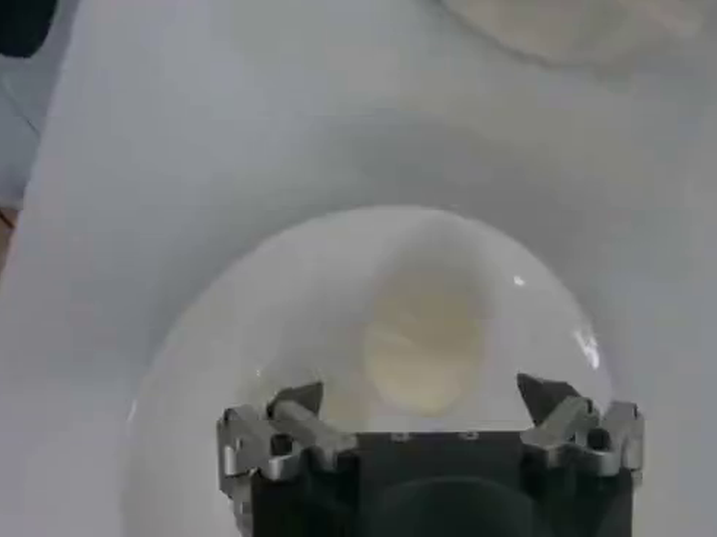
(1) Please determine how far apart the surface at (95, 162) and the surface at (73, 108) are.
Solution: It's about 31 mm.
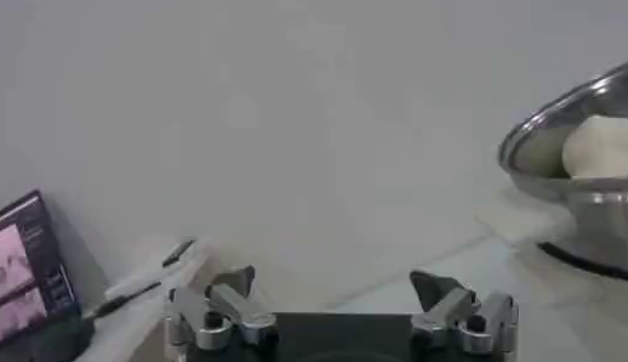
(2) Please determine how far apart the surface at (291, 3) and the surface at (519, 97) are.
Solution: It's about 388 mm.
